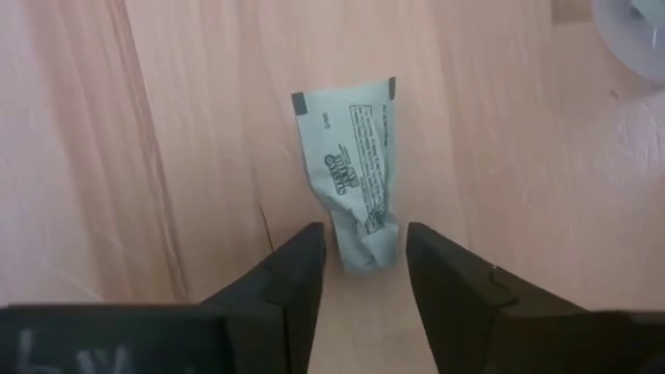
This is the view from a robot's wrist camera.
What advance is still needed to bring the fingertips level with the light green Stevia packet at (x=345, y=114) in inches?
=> roughly 0.3 inches
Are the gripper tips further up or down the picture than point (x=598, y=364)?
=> up
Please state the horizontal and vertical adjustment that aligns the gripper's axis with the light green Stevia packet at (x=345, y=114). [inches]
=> 0.2 inches left, then 1.6 inches up
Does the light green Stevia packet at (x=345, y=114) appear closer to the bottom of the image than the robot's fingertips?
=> no
